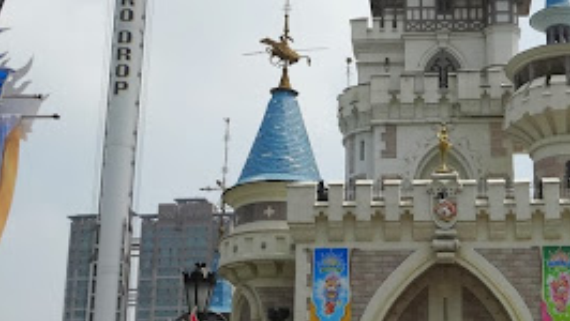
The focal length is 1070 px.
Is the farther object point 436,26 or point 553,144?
point 436,26

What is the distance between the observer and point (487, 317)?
31.6m

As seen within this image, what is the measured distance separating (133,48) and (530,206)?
37.0 meters

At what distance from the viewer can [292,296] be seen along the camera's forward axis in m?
34.2

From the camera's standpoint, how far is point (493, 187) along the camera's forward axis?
103 ft

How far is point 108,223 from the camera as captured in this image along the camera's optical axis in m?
60.8

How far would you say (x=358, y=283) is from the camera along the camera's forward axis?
31010mm

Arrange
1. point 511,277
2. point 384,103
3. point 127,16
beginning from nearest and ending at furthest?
point 511,277 < point 384,103 < point 127,16

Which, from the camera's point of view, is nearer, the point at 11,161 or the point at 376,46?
the point at 11,161

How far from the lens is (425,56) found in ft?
136

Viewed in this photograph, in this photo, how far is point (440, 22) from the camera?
42.2m

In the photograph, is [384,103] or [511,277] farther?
[384,103]

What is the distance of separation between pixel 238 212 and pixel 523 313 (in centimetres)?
1059

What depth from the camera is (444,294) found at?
105ft

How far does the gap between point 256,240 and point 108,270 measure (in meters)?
27.3

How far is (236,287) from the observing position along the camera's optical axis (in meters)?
36.0

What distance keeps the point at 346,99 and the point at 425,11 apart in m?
4.75

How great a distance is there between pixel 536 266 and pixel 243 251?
951 cm

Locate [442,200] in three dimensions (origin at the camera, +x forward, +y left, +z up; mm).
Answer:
(31124, -4589, -1142)

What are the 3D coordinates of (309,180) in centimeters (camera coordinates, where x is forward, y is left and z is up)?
(3598, -83, -68)

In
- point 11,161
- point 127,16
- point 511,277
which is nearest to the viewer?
point 11,161

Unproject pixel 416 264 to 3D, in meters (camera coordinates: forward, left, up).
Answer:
(30.98, -3.82, -3.01)

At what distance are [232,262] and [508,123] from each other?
1031cm
